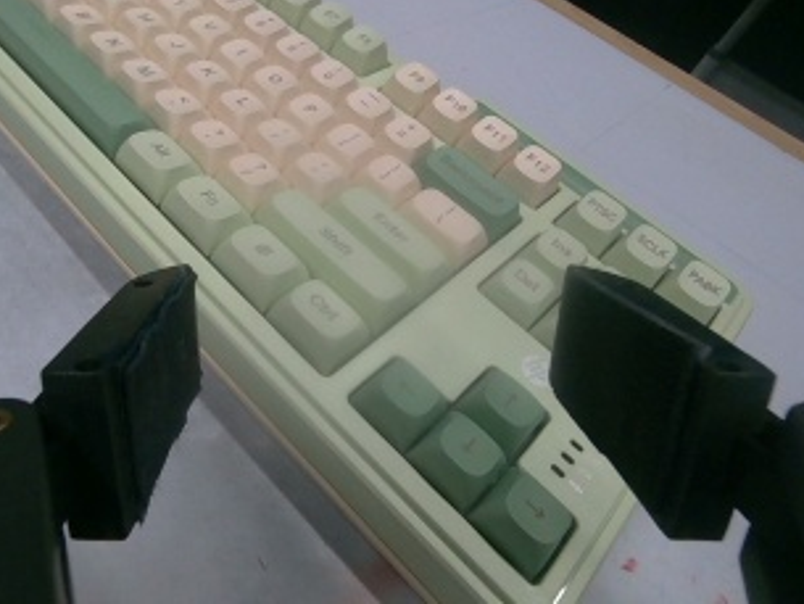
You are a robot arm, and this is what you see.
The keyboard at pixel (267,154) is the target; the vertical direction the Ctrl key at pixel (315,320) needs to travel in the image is up.
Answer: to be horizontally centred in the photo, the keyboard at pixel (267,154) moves right.
